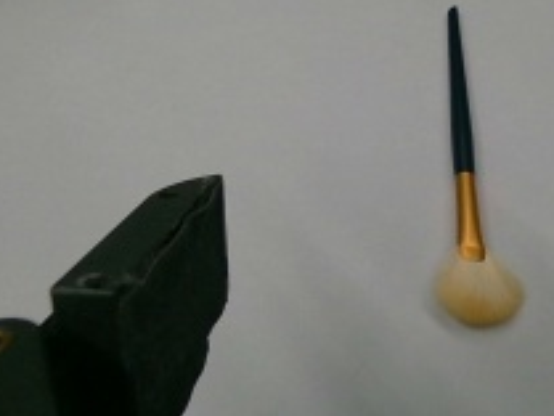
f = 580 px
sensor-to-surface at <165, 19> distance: 29 centimetres.
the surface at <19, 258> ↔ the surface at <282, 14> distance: 16 centimetres.
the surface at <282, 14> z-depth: 28 centimetres.
